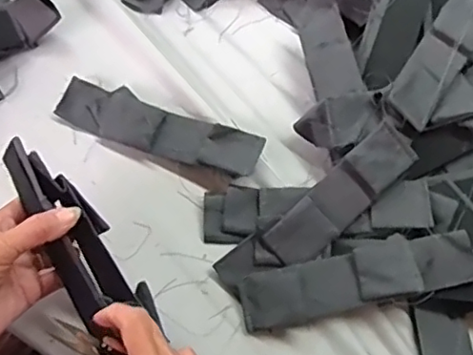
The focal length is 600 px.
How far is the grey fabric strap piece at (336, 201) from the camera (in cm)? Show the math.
Edge pixels: (264, 264), (401, 133)
Actual size ≈ 16.4 cm
Size in pixels = √((401 - 264)² + (264 - 133)²) = 190 px
Distance from the camera = focal length · actual size / size in pixels = 600 · 16.4 / 190 = 51.8 cm
